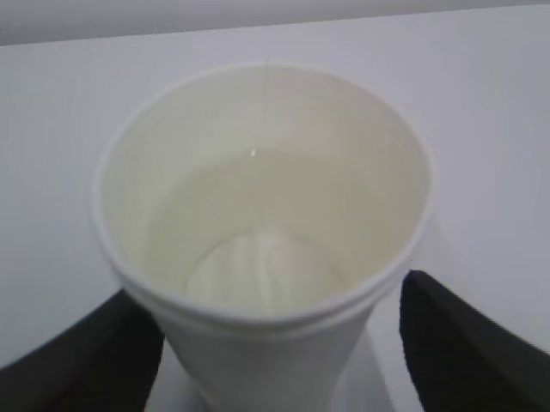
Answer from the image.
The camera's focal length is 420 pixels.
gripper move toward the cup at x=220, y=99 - left by 17 millimetres, then up by 60 millimetres, then forward by 9 millimetres
